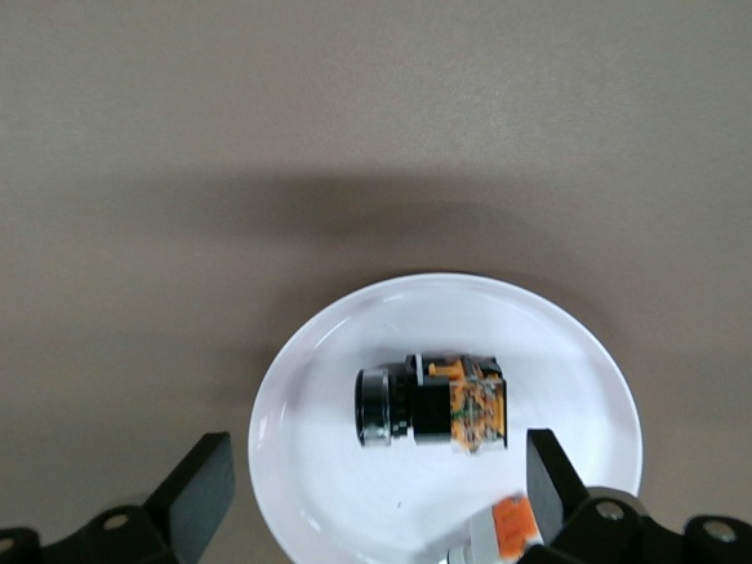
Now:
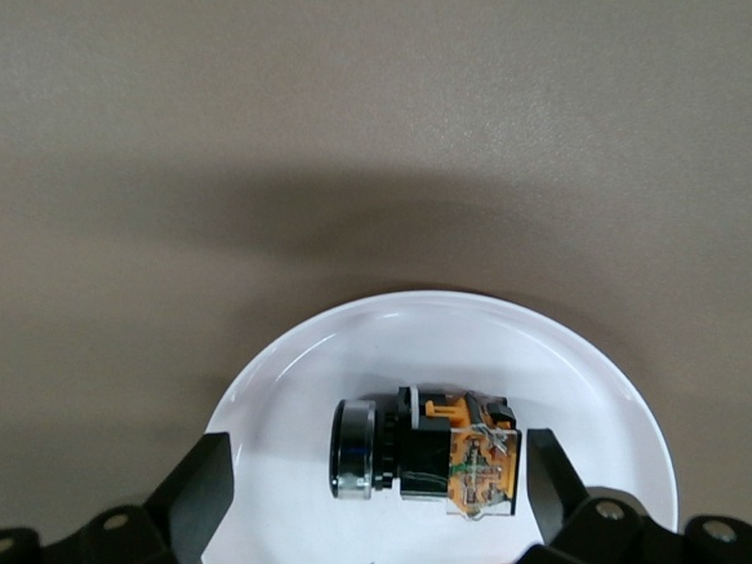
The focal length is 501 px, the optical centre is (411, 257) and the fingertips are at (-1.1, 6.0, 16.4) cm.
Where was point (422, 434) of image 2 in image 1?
[427, 389]
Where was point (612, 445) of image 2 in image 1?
[585, 388]
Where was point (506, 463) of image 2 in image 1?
[496, 407]
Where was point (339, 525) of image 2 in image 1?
[369, 473]
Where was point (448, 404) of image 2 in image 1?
[447, 365]
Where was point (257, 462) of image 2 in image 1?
[297, 425]
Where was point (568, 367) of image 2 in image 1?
[543, 327]
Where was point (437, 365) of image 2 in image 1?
[437, 334]
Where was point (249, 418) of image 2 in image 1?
[288, 391]
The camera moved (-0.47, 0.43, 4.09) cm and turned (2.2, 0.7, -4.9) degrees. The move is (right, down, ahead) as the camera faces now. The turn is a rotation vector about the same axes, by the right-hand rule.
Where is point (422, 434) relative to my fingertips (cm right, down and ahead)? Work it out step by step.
Same point in image 1: (427, 389)
Lens distortion: small
With the camera's turn undone = (427, 389) rotated by (-2.2, -0.7, 4.9) degrees = (409, 410)
Disparity in y = 410 − 434 = -24 px
Pixels from centre = 410 − 257 = 153 px
Depth = (focal length × move down − pixels from centre × move ahead) ÷ disparity = (501 × 0.43 − 153 × 4.09) ÷ (-24) = (215.43 − 625.77) ÷ (-24) = -410.34 ÷ (-24) = 17.1 cm
Right of the camera = (x − centre x) × depth ÷ focal length = (422 − 411) × 17.1 ÷ 501 = 0.4 cm
Down from the camera = (y − centre y) × depth ÷ focal length = (434 − 257) × 17.1 ÷ 501 = 6.0 cm
Offset = (right, down, depth) − fingertips = (0.4, 6.0, 17.1) − (-1.1, 6.0, 16.4) = (1.5, 0.0, 0.7) cm
Between the fingers? maybe
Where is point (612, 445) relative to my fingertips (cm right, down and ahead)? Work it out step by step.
Same point in image 1: (585, 388)
Lens distortion: small
With the camera's turn undone = (585, 388) rotated by (-2.2, -0.7, 4.9) degrees = (567, 422)
Disparity in x = 567 − 612 = -45 px
Pixels from centre = 567 − 411 = 156 px
Depth = (focal length × move right − pixels from centre × move ahead) ÷ disparity = (501 × (-0.47) − 156 × 4.09) ÷ (-45) = (-235.47 − 638.04) ÷ (-45) = -873.51 ÷ (-45) = 19.4 cm
Right of the camera = (x − centre x) × depth ÷ focal length = (612 − 411) × 19.4 ÷ 501 = 7.8 cm
Down from the camera = (y − centre y) × depth ÷ focal length = (445 − 257) × 19.4 ÷ 501 = 7.3 cm
Offset = (right, down, depth) − fingertips = (7.8, 7.3, 19.4) − (-1.1, 6.0, 16.4) = (8.9, 1.3, 3.0) cm
Between the fingers? no
